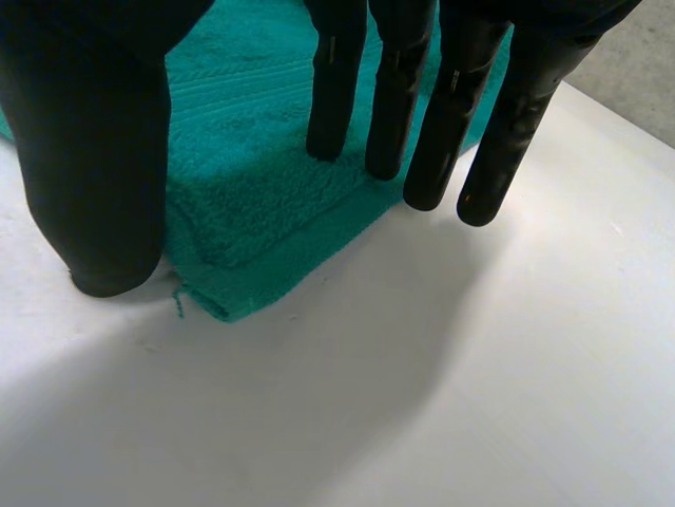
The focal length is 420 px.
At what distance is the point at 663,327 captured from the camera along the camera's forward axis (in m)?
0.179

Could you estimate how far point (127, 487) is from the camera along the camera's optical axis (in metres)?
0.073

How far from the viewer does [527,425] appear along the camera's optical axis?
0.116m

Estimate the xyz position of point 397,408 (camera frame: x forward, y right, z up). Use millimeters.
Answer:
(104, 16, -40)

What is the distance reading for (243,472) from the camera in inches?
3.19

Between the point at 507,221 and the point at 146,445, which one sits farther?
the point at 507,221

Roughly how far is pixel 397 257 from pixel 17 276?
0.346 feet

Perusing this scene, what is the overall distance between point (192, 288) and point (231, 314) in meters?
0.012

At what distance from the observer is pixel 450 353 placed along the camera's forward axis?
123 millimetres

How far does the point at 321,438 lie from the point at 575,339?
0.358 feet

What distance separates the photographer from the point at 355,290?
0.410ft

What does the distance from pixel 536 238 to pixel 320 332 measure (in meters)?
0.129

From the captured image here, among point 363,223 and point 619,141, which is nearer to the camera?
point 363,223

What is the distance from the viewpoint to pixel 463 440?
0.105 meters

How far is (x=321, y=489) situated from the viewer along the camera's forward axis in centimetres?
8.4

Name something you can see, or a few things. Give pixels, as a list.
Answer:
- cloth (253,180)

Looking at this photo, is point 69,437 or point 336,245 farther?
point 336,245

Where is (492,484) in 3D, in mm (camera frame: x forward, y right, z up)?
(100, 38, -57)
